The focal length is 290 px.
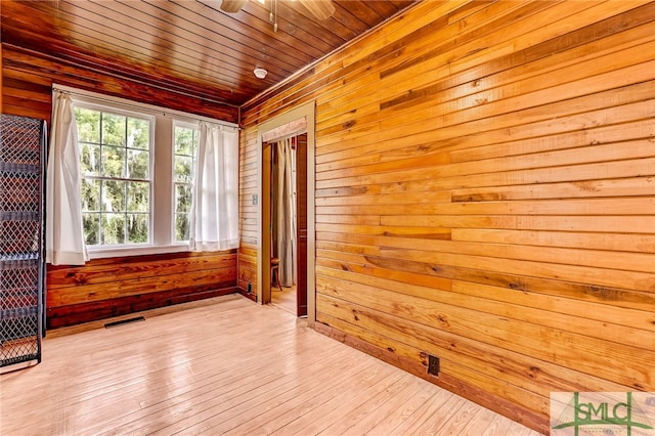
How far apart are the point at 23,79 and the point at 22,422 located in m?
3.27

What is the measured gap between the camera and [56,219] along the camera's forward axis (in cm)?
310

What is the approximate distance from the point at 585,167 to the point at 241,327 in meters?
3.32

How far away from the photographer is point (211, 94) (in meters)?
4.26

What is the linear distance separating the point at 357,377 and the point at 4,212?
3262 mm

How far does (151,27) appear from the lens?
266 centimetres

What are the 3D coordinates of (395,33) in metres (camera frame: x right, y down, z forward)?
(0.58, -1.57, 2.45)

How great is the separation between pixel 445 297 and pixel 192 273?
3.55m

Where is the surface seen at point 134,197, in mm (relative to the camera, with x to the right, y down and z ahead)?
(-2534, -276, 3791)

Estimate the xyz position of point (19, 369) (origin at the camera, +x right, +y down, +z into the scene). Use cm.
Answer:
(-253, 125, 238)

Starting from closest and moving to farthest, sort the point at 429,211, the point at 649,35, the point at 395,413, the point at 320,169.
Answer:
1. the point at 649,35
2. the point at 395,413
3. the point at 429,211
4. the point at 320,169

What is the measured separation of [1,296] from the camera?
270cm

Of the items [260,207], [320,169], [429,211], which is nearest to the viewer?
[429,211]

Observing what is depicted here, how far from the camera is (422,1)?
2260mm

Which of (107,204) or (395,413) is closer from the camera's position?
(395,413)

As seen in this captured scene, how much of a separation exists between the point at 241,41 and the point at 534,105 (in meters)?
2.64

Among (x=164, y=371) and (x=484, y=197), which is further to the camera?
(x=164, y=371)

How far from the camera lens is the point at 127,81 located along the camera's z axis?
3668 mm

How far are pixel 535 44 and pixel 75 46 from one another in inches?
163

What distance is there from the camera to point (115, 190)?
3.65m

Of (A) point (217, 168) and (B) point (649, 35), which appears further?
(A) point (217, 168)

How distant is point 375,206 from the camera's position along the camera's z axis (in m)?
2.60

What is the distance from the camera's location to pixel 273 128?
12.7ft
